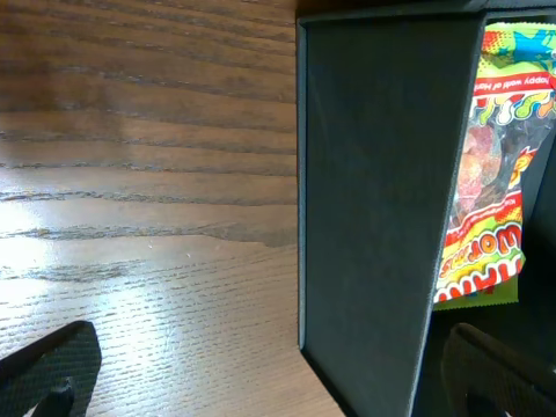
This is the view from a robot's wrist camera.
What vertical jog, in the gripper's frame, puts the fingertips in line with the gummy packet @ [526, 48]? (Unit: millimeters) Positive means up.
63

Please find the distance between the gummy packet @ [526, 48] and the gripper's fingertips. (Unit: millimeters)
187

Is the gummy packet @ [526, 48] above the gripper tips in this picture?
yes

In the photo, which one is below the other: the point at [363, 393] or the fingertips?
the point at [363, 393]

